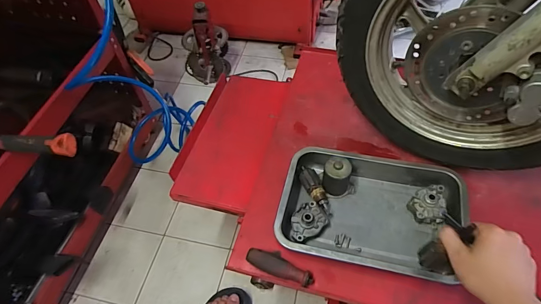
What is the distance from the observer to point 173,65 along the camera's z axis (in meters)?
1.483

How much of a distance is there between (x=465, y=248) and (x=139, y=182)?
3.200 ft

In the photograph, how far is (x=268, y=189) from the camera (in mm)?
687

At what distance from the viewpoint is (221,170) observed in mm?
725

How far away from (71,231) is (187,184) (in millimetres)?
430

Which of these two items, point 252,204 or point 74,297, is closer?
point 252,204

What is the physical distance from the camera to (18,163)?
70.1cm

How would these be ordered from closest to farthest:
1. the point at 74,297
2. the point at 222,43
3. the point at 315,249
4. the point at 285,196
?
the point at 315,249 < the point at 285,196 < the point at 74,297 < the point at 222,43

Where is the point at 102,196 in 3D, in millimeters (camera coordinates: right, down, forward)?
(-459, 123, 942)

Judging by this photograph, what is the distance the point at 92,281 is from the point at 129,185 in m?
0.304

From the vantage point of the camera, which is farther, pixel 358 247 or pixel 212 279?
pixel 212 279

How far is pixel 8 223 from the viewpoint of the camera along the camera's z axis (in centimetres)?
93.8

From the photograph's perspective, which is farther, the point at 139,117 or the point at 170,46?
the point at 170,46

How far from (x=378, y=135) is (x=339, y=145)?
0.298 feet

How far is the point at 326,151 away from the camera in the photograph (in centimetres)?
67.9

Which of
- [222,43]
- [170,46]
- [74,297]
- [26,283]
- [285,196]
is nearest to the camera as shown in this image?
[285,196]

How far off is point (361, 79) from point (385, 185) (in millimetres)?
207

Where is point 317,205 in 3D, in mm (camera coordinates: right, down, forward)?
(86, 97, 630)

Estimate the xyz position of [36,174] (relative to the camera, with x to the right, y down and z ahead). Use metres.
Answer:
(-0.713, 0.068, 1.054)

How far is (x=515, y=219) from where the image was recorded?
61.1 cm

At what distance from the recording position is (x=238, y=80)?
0.859 m

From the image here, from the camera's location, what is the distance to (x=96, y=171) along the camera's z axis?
3.374 feet

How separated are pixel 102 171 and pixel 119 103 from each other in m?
0.241
